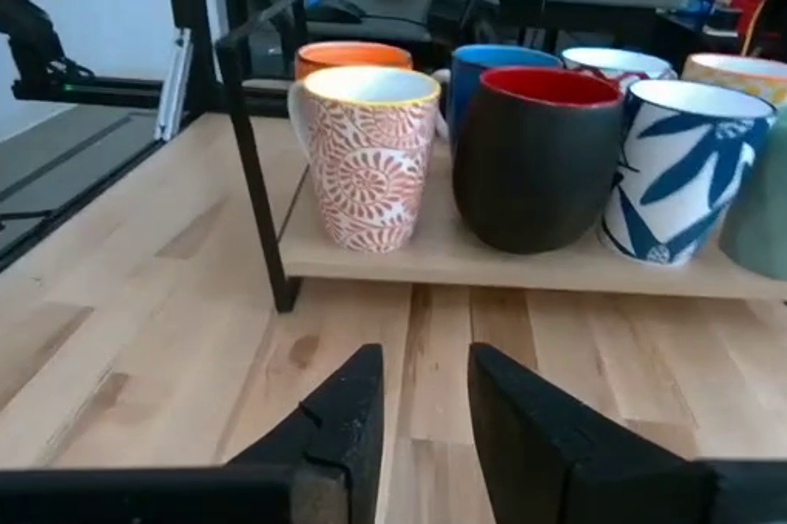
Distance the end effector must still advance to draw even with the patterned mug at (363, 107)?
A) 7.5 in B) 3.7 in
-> A)
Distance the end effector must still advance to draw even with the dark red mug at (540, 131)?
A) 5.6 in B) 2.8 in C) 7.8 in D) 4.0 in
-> C)
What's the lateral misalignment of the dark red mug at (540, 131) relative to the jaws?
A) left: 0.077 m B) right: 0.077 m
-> B)
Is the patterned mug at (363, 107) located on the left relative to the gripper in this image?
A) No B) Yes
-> B)
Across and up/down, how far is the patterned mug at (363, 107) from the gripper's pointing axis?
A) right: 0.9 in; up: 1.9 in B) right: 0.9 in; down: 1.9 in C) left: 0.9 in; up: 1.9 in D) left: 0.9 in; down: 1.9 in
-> C)
